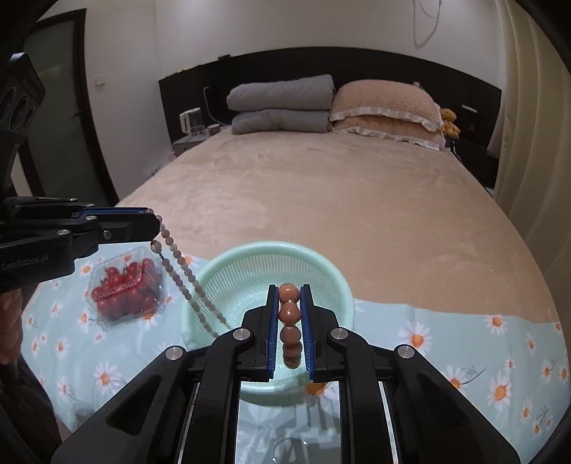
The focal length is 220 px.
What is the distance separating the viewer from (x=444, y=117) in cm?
105.9

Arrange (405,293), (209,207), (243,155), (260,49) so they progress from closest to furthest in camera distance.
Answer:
(405,293) < (209,207) < (243,155) < (260,49)

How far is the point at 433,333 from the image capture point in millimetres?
251

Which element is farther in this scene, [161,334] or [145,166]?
[145,166]

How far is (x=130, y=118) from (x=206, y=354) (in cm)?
219.7

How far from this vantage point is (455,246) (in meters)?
0.39

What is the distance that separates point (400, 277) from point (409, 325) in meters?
0.10

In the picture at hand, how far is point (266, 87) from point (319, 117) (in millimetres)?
364

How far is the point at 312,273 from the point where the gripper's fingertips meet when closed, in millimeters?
187

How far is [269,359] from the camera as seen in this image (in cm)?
7.0

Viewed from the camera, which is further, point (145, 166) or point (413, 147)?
point (145, 166)

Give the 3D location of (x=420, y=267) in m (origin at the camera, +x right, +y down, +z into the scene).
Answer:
(0.255, 0.060, 0.356)

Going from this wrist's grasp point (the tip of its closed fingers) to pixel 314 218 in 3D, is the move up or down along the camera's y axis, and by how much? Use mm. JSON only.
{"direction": "up", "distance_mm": 76}

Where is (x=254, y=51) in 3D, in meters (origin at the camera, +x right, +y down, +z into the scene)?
(-0.247, -1.445, 1.256)

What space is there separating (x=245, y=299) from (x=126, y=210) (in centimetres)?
25.3

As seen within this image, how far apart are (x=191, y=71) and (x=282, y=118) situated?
1.19 meters

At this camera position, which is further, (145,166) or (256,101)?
(145,166)

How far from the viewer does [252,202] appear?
0.56 meters

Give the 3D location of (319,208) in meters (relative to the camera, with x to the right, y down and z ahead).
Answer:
(0.082, -0.066, 0.521)

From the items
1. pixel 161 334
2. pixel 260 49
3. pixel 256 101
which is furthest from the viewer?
pixel 260 49

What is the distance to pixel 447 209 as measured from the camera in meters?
0.49

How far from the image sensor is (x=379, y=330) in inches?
10.83

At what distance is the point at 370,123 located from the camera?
1.06 metres

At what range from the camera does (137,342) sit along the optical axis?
0.27 meters

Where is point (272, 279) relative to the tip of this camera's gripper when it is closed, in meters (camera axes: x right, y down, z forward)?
(-0.023, 0.033, 0.220)

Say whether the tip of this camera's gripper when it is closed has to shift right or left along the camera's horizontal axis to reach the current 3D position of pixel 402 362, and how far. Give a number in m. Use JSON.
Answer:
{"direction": "right", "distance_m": 0.039}

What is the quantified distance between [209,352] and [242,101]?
138.0cm
